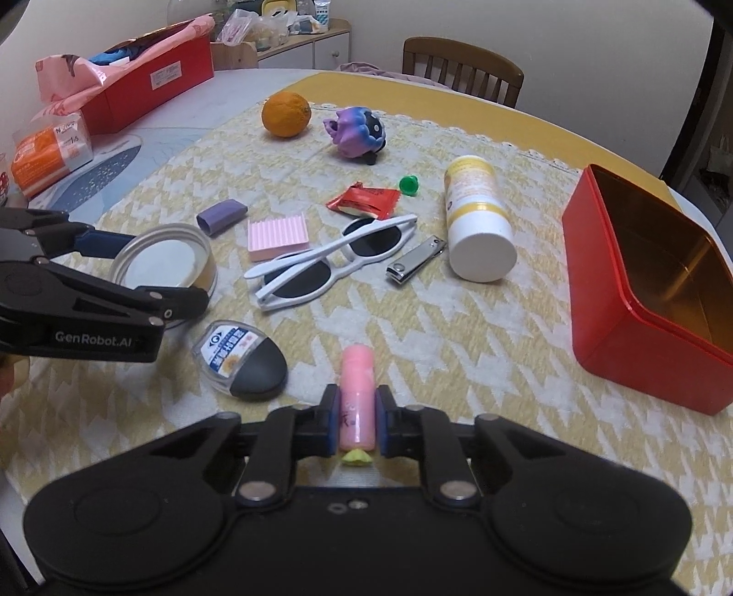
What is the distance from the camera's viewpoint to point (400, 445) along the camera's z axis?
9.6 centimetres

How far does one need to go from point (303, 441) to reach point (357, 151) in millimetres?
280

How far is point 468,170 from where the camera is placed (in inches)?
9.26

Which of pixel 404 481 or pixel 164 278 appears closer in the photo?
pixel 404 481

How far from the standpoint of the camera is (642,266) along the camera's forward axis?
0.24m

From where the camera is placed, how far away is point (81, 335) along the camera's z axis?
0.10 meters

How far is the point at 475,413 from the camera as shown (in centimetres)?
17.1

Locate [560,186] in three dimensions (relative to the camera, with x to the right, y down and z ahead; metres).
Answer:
(0.229, -0.144, 0.320)

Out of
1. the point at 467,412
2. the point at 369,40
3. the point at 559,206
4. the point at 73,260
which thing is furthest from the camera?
the point at 369,40

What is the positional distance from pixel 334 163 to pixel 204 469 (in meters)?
0.31

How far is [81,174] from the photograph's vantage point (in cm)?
33.9

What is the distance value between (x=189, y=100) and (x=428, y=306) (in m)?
0.58

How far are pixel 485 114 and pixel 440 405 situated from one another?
454mm

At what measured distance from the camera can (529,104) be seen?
93.9cm

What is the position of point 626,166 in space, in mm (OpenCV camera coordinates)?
(447, -244, 397)

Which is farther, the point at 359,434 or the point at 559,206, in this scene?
the point at 559,206

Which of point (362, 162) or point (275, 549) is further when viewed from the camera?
point (362, 162)

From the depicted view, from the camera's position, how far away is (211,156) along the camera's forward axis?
0.32 m

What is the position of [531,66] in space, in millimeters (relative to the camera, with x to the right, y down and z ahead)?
(589, -842, 824)

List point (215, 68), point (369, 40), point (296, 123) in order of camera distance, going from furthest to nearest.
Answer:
point (369, 40), point (215, 68), point (296, 123)

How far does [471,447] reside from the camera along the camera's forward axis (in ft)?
0.29

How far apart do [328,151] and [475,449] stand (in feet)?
1.06

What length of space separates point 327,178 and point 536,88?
109.7 centimetres
